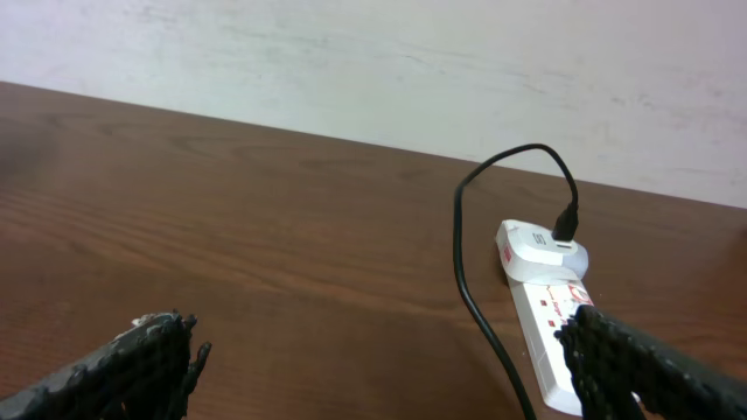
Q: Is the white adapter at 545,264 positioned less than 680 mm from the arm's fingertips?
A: yes
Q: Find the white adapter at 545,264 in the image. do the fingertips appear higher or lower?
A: lower
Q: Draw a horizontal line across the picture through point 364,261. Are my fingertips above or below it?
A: below
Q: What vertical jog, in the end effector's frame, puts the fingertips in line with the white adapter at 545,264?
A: 108 mm down
